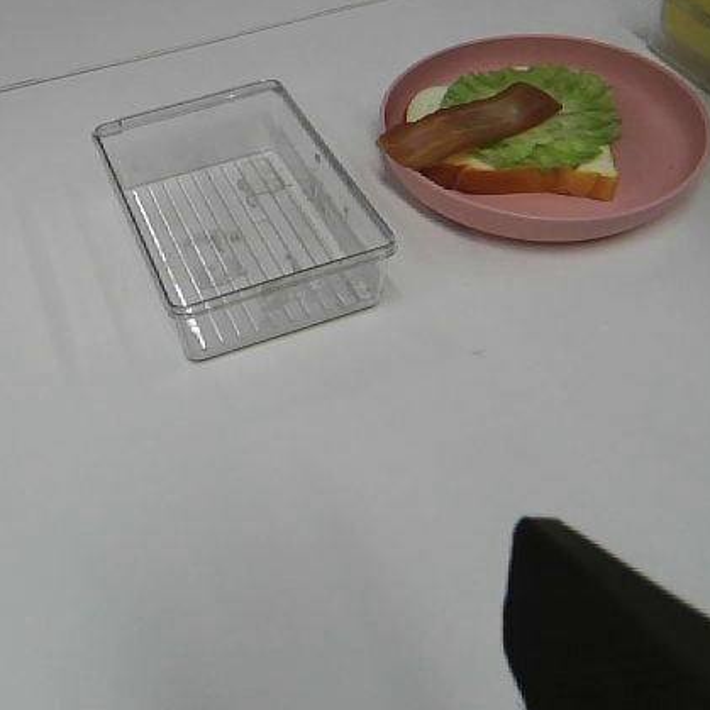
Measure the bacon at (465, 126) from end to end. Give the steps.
True span ≈ 11.5 cm
Endpoints: (391, 154), (550, 95)
Span in the image = √((550 − 391)² + (154 − 95)²) = 170 px
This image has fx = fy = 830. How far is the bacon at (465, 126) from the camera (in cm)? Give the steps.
Distance = focal length × true span ÷ span in the image = 830 × 11.5 ÷ 170 = 56.1 cm
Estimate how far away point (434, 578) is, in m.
0.38
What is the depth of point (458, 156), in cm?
54.2
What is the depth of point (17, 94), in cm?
67.5
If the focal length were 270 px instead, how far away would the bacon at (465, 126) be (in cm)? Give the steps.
Distance = focal length × true span ÷ span in the image = 270 × 11.5 ÷ 170 = 18.3 cm
